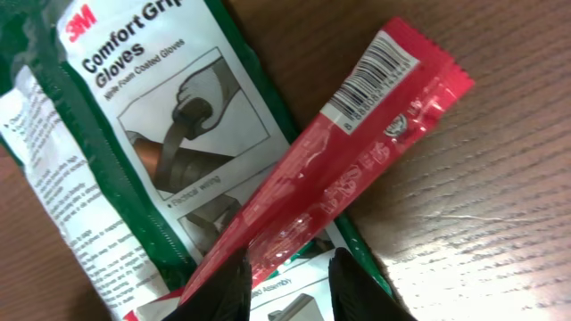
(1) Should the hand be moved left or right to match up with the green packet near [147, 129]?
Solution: Left.
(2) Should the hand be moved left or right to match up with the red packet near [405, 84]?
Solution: Right.
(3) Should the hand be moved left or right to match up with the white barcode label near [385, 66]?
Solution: Right.
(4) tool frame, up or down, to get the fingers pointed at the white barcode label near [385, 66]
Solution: Up.
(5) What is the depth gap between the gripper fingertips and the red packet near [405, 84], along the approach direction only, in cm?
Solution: 1.1 cm.
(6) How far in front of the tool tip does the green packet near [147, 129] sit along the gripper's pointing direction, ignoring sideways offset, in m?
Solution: 0.035 m.
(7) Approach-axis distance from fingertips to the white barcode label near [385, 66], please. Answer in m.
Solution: 0.015 m.
